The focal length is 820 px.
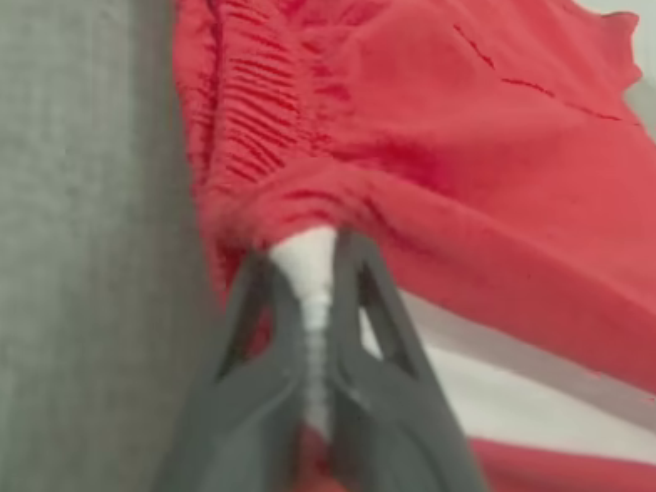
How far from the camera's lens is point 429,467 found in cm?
7.2

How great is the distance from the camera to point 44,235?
0.400ft

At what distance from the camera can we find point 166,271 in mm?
135

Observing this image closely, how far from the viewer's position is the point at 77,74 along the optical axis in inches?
5.60
